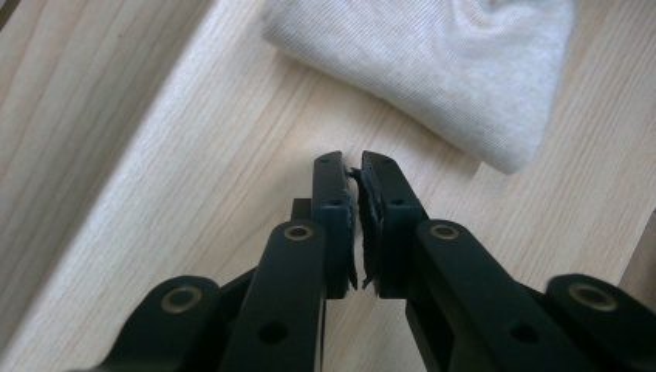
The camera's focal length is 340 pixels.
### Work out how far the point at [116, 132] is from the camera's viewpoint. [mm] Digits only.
99

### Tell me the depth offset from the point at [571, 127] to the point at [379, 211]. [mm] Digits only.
-44

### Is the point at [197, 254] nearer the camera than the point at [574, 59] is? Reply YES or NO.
YES

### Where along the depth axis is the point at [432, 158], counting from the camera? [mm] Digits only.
114

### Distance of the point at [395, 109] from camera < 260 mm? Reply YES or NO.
YES

